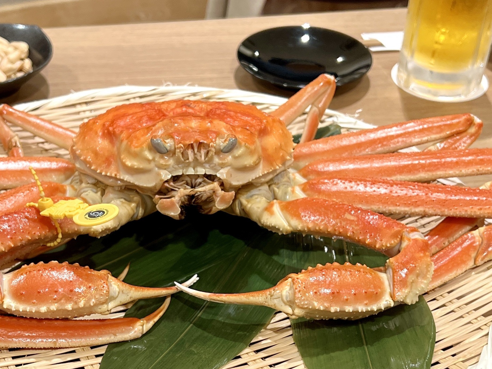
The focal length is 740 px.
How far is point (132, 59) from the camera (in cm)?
74.8
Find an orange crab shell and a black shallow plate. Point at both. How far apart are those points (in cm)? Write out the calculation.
Orange crab shell: at (181, 132), depth ≈ 44.4 cm
Black shallow plate: at (303, 56), depth ≈ 69.7 cm
Gap in the image plane ≈ 12.9 cm
Depth gap = 69.7 - 44.4 = 25.3 cm
Straight-line distance = sqrt(gap in the image plane^2 + depth gap^2) = sqrt(12.9^2 + 25.3^2) = 28.4 cm
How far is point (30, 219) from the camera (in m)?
0.44
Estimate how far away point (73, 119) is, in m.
0.61
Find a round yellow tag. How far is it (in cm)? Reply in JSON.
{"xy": [96, 215], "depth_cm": 43.5}
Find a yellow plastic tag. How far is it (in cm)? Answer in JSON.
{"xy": [65, 208], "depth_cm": 43.4}
